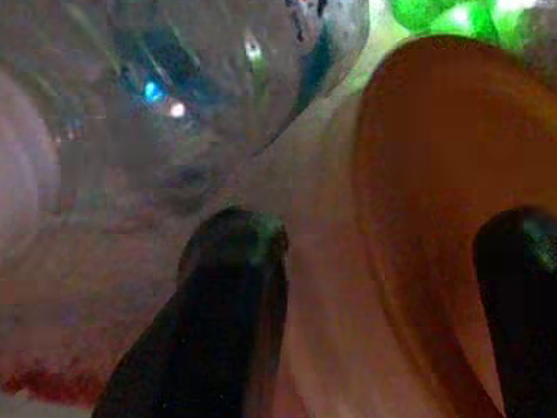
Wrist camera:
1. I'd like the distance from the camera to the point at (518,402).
Approx. 7.8cm
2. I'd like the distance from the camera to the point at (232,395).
Approx. 6.4cm
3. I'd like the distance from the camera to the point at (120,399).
Approx. 6.4cm
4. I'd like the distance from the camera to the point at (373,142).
Approx. 11.3cm
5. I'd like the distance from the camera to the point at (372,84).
Approx. 12.3cm
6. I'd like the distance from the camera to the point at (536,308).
Approx. 7.4cm
